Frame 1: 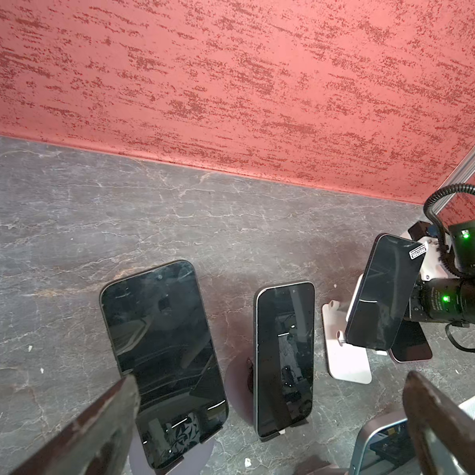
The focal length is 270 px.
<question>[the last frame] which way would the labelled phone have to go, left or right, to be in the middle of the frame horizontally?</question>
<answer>left</answer>
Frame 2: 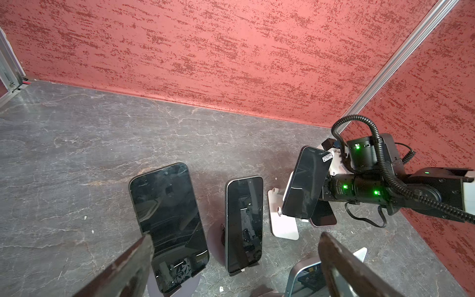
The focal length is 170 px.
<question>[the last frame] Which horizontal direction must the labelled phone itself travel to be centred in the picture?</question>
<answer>left</answer>
